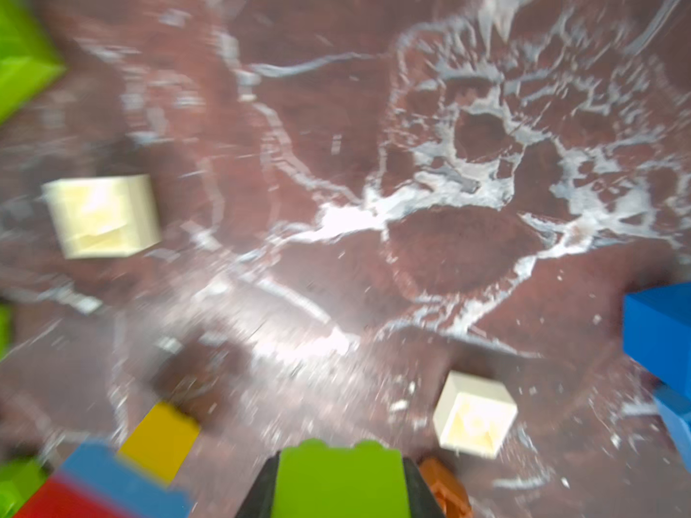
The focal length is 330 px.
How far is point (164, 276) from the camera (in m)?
0.183
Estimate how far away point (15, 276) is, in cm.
18.8
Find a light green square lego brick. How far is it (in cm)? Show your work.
Pixel: (340, 509)
Opposite edges: (271, 511), (409, 511)
Apparent span = 409 - 271 = 138 px
True span ≈ 3.1 cm
Distance from the camera = focal length * true span / apparent span = 330 * 3.1 / 138 = 7.4 cm
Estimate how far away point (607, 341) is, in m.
0.181
